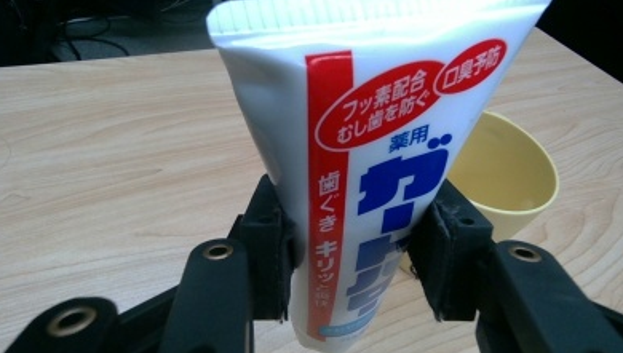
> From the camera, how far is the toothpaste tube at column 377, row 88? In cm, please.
5.4
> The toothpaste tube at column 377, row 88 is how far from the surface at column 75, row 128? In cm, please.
33.4
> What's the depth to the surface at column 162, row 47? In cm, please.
144.5
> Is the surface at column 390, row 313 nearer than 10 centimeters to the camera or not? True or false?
False
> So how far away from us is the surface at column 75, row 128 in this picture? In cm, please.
30.4
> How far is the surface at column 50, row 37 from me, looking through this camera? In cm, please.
130.3
